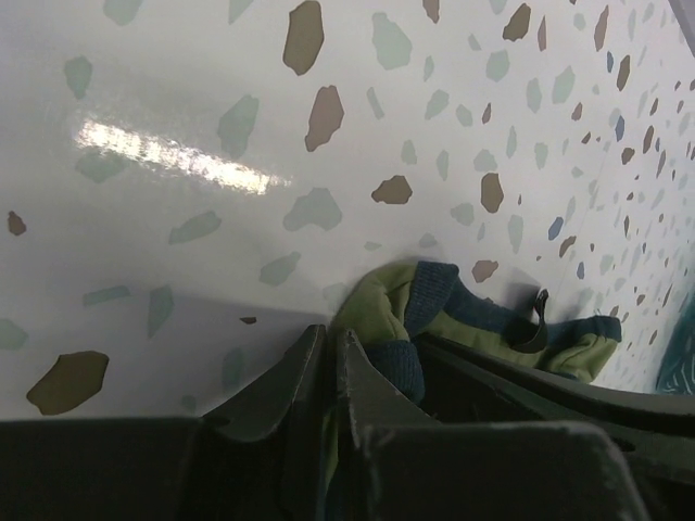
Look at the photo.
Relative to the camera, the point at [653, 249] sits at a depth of 35.9 cm.
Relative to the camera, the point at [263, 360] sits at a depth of 14.2 cm.
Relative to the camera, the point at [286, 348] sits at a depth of 14.6 cm.
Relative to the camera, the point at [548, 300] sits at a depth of 26.1 cm.
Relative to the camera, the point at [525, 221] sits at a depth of 21.9 cm.
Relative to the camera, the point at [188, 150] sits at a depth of 10.9 cm.
